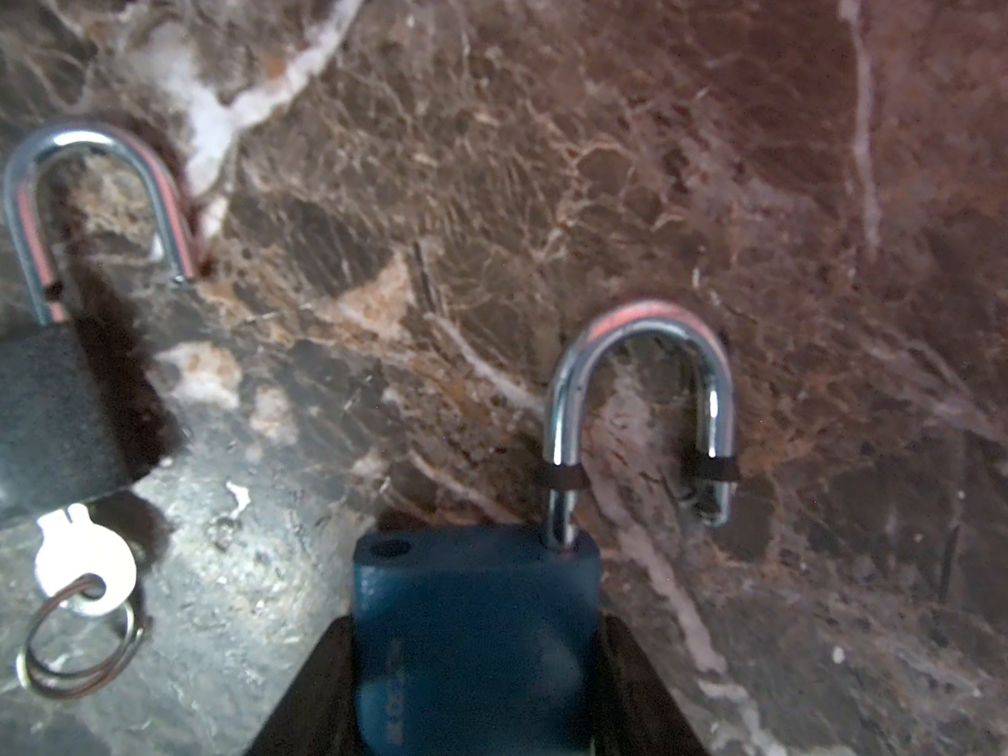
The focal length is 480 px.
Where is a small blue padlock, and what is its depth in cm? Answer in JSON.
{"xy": [478, 602], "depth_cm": 8.1}
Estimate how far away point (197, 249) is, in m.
0.087
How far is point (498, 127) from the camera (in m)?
0.088
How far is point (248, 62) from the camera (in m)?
0.084
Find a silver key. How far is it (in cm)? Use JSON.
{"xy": [83, 548], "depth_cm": 8.6}
